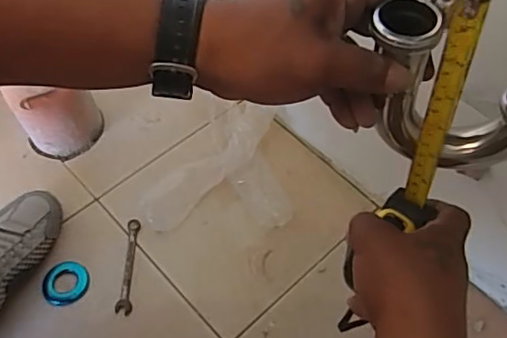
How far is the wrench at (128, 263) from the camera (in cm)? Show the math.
Edge pixels: (133, 218), (122, 316)
Physical size parallel to the image plane ≈ 13.6 cm
Apparent size = √((133 − 122)² + (316 − 218)²) = 99 px
Focal length ≈ 560 px
Depth = focal length × physical size / apparent size = 560 × 13.6 / 99 = 76.9 cm
